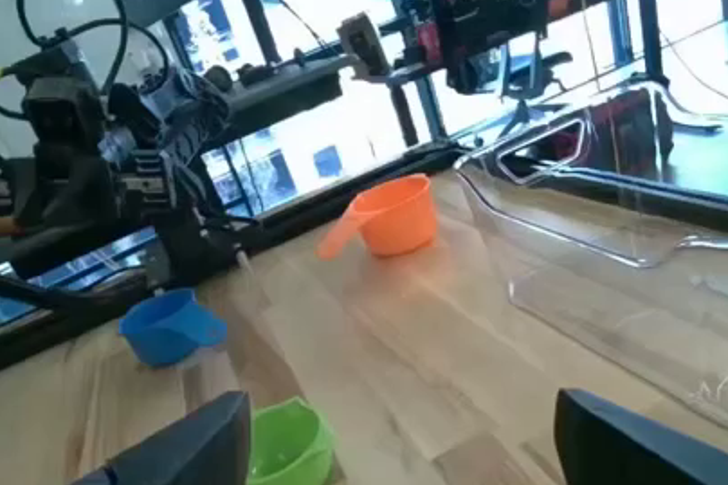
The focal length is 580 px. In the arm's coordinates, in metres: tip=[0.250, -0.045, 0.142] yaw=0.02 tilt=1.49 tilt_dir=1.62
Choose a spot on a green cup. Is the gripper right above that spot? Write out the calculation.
Green cup: at (309, 458)
Going straight down, the gripper lands: below the image
Offset right in the image ≈ -0.078 m
Offset up in the image ≈ 0.160 m
Image right, in the arm's axes = (cos(yaw), sin(yaw)) = (cos(0.02), sin(0.02)) = (1.000, 0.020)
Image up, in the arm's axes = (-sin(yaw), cos(yaw)) = (-0.020, 1.000)
Move = offset right * image right + offset up * image up = -0.078 * (1.000, 0.020) + 0.160 * (-0.020, 1.000) = (-0.081, 0.158) m
Target = tip + move = (0.250, -0.045) + (-0.081, 0.158) = (0.169, 0.113) m
Length of the move = sqrt((-0.081)^2 + 0.158^2) = 0.178 m
Lined up (within 0.02 m)? 0.178 >= 0.02, so no
